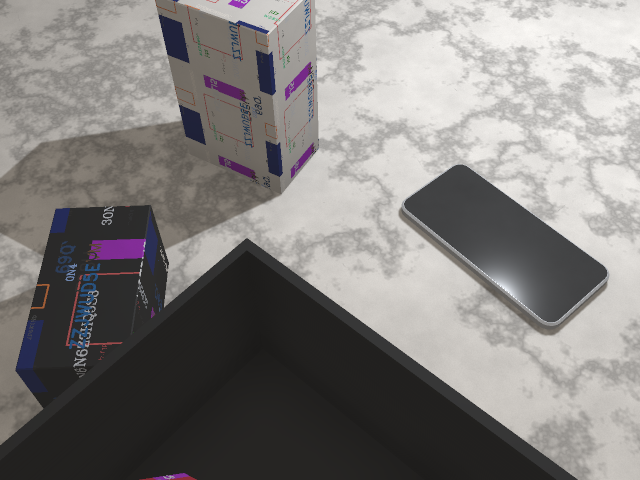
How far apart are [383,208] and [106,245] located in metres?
0.23

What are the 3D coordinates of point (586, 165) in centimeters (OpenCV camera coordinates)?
(23.0, -6.4, 62.7)

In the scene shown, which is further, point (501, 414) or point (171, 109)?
point (171, 109)

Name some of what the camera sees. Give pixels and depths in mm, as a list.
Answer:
- box (90, 293): 469 mm

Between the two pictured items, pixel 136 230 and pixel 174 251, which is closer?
pixel 136 230

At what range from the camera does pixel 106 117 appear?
0.68 meters

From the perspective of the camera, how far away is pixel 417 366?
1.242 feet

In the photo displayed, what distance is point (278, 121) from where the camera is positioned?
55.2cm

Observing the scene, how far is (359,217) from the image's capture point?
0.60m

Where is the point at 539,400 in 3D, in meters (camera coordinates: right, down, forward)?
(0.149, 0.109, 0.495)

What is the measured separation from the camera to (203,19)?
0.51 m

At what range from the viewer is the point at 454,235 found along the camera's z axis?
573 millimetres

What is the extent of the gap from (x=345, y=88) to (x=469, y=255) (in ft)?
0.74

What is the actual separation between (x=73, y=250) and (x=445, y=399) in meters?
0.27

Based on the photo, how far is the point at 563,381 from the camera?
1.650 ft

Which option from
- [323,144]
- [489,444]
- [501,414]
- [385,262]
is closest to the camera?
[489,444]

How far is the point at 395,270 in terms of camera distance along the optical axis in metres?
0.56

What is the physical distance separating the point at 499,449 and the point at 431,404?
0.04 meters
